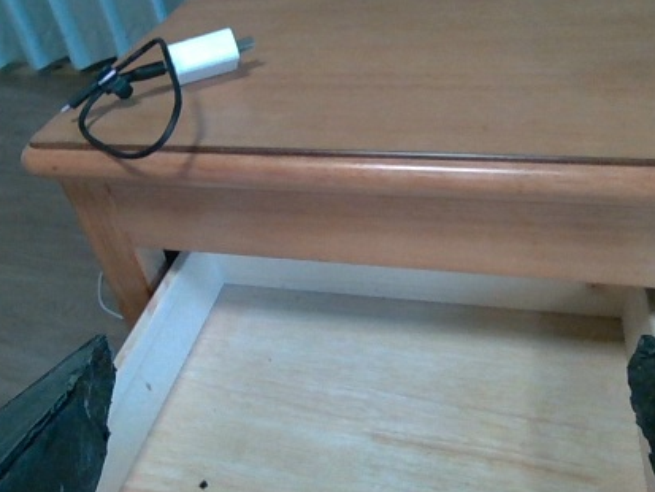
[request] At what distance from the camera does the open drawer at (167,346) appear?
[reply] I'd say 19.1 inches.
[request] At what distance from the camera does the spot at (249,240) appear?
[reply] I'd say 16.8 inches.
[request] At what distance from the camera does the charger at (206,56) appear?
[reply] I'd say 17.0 inches.
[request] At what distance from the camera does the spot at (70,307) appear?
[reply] I'd say 41.6 inches.
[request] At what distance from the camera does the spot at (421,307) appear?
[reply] I'd say 20.9 inches.
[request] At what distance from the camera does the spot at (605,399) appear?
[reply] I'd say 17.6 inches.
